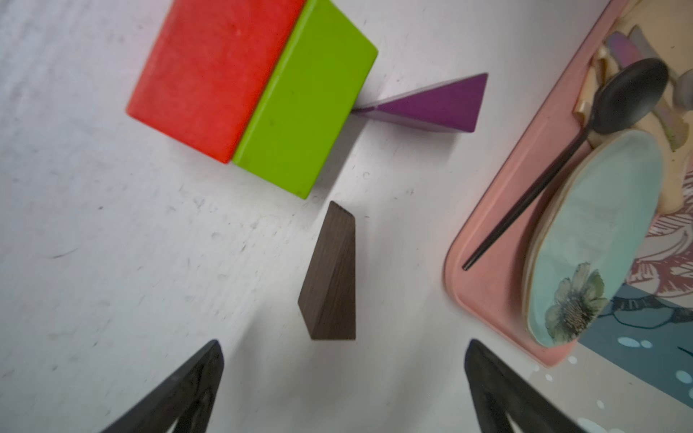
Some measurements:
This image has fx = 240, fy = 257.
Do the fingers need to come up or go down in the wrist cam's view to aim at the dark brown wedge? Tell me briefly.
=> It's up.
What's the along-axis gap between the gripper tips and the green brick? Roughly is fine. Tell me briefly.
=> Close to 3 cm.
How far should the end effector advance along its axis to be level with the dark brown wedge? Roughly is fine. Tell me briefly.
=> About 3 cm.
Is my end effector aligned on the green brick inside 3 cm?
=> no
